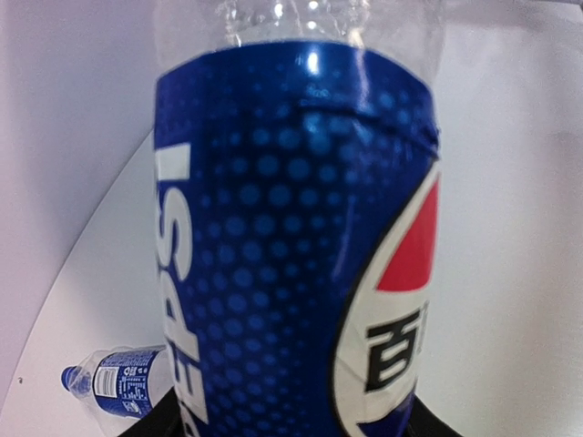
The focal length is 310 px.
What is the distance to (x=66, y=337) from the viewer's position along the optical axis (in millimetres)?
337

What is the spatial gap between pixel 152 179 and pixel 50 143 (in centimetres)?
21.1

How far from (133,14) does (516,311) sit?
2.291 ft

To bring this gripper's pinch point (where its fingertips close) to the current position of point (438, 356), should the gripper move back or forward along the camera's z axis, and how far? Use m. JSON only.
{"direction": "forward", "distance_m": 0.065}

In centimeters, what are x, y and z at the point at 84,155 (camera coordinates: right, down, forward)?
(-36.4, -10.4, 46.2)

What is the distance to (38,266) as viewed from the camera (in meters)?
0.420

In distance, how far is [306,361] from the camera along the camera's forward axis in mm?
49

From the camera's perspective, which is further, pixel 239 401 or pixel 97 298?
pixel 97 298

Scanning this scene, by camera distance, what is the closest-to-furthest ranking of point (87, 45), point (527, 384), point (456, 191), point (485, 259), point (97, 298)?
point (527, 384), point (485, 259), point (456, 191), point (97, 298), point (87, 45)

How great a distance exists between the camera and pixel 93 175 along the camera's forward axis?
48.4 cm

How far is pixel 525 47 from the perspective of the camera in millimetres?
247

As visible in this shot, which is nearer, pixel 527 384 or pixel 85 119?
pixel 527 384

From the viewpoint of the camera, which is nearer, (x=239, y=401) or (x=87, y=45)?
(x=239, y=401)

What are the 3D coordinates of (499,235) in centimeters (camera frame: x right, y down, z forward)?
(14.2, 1.5, 17.6)

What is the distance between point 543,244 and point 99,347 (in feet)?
1.432

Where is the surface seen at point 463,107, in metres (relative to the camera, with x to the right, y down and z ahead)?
(0.162, -0.098, 0.246)

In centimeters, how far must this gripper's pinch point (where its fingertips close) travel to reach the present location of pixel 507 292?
14.9

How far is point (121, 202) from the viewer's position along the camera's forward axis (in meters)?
0.449

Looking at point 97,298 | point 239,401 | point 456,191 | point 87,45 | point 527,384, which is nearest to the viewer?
point 239,401

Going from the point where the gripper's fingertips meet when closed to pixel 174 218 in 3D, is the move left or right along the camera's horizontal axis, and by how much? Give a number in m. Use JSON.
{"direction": "left", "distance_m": 0.022}

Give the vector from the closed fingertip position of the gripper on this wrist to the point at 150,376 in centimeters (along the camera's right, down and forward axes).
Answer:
(-9.5, 5.8, 8.4)

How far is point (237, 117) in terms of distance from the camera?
4.9 centimetres

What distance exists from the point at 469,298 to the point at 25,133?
610mm

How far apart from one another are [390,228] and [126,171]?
55.5 centimetres

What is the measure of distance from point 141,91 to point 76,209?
0.836 ft

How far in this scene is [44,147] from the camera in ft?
1.313

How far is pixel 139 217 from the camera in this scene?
394mm
